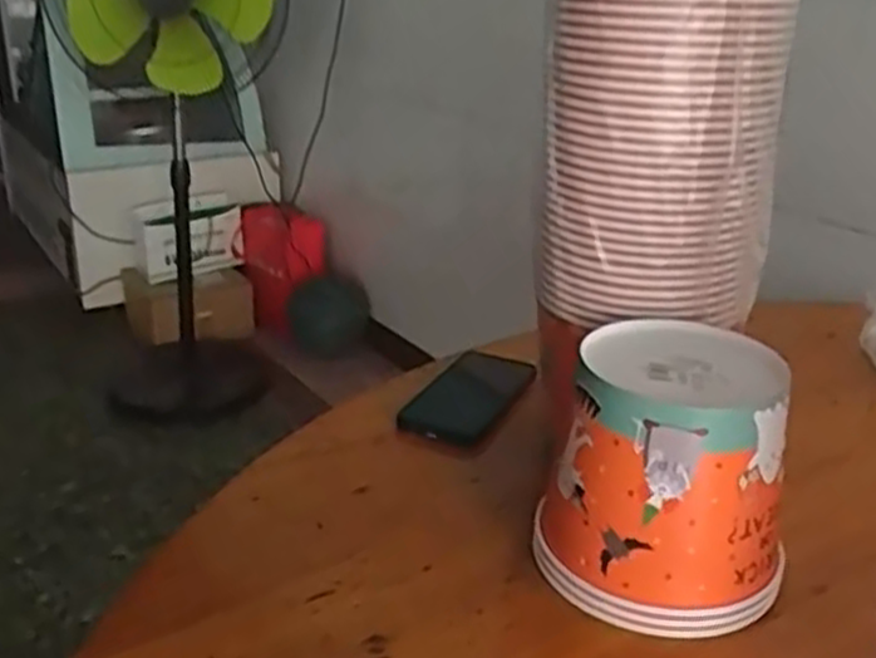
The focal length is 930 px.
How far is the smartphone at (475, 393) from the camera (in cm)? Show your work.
Edges: (396, 425), (535, 368)
Actual size across the view ~ 13.7 cm
Size in pixels = sqrt((535 - 396)**2 + (425 - 368)**2) = 150 px
Depth = focal length * actual size / size in pixels = 930 * 13.7 / 150 = 84.9 cm
